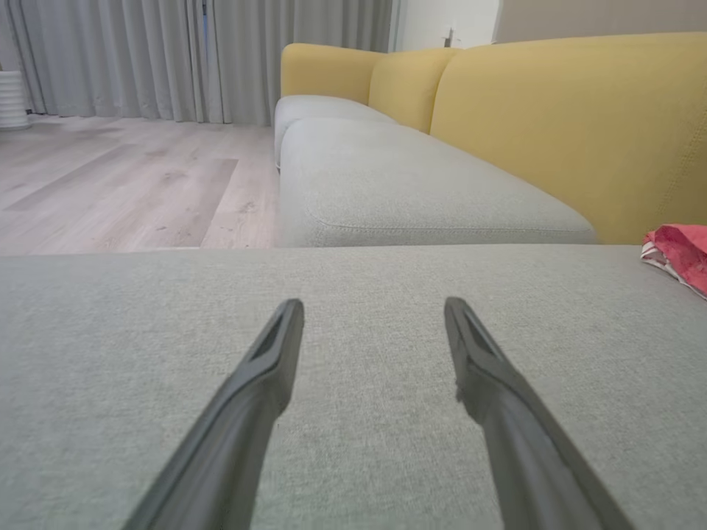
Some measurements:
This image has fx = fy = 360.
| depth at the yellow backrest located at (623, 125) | 0.636 meters |
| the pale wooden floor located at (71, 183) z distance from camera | 1.582 meters |
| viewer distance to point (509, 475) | 0.060 meters |
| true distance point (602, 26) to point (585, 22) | 0.080 meters |
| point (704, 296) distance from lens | 0.311 meters |
